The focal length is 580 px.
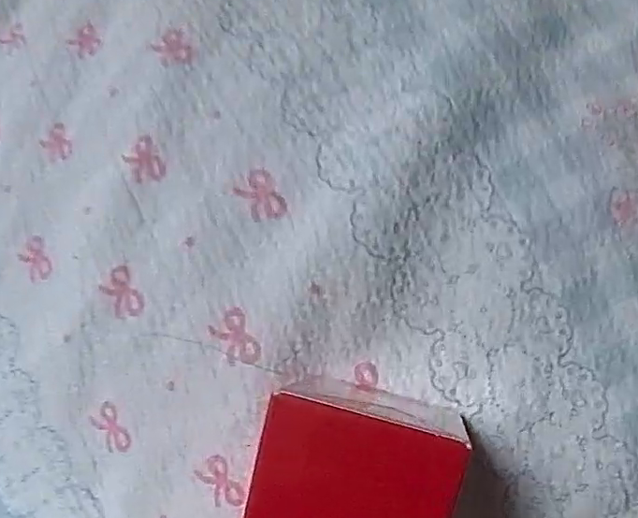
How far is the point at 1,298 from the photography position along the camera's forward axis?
17.3cm

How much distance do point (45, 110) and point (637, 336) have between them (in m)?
0.197

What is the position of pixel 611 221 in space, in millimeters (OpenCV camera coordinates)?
(76, -14, 140)

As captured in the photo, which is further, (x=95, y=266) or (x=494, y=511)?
(x=95, y=266)

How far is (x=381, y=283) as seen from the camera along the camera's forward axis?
0.148m

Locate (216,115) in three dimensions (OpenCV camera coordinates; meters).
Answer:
(-0.030, -0.044, 0.167)

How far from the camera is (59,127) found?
0.585ft

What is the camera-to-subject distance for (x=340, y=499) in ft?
0.344

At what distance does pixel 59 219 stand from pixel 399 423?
12.7 cm

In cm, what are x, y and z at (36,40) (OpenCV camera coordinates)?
(-10.3, -9.0, 18.8)

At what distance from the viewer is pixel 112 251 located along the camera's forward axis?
165 mm

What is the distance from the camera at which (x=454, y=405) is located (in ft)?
0.460

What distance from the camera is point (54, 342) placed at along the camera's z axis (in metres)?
0.165

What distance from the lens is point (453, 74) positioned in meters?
0.154

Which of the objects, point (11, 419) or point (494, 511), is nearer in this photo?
point (494, 511)

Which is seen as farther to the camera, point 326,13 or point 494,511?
point 326,13

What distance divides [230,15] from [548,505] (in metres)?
0.172

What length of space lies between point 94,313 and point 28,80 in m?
0.096

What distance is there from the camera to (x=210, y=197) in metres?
0.162

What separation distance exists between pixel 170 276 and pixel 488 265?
0.087m
